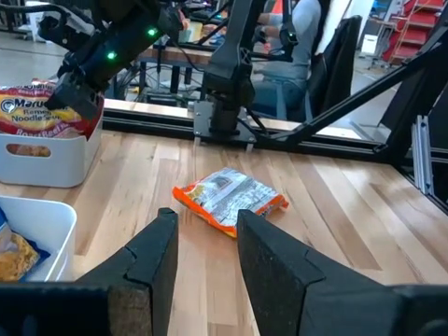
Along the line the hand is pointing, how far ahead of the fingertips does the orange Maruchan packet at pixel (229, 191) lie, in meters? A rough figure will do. 0.29
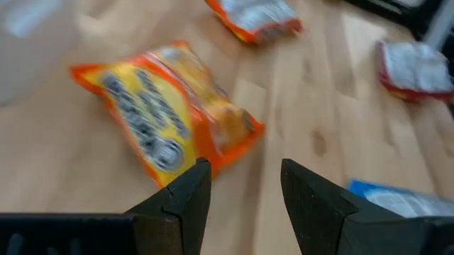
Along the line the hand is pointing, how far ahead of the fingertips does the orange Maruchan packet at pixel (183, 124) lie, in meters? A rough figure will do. 0.07
